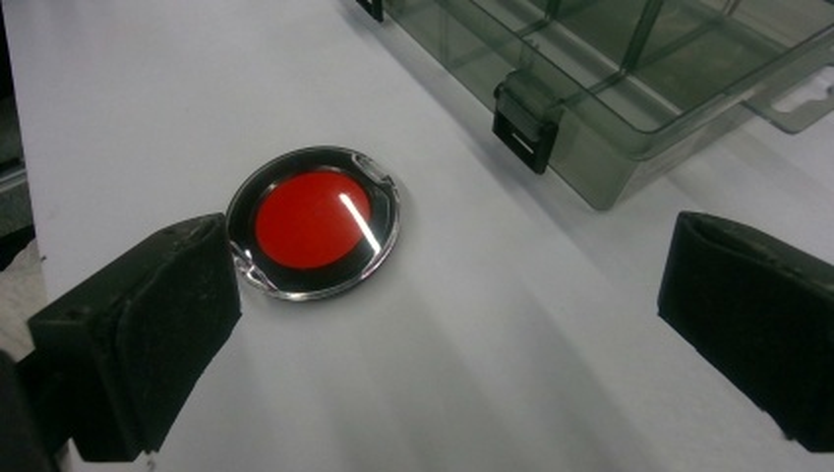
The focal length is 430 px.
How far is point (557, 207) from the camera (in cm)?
15.3
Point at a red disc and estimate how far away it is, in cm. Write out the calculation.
Pixel: (313, 211)
Opposite edges: (256, 220), (366, 220)
Size in pixels = 366 - 256 = 110 px
Real size ≈ 3.9 cm
Distance = focal length * real size / size in pixels = 430 * 3.9 / 110 = 15.2 cm
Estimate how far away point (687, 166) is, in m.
0.161
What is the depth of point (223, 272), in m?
0.079
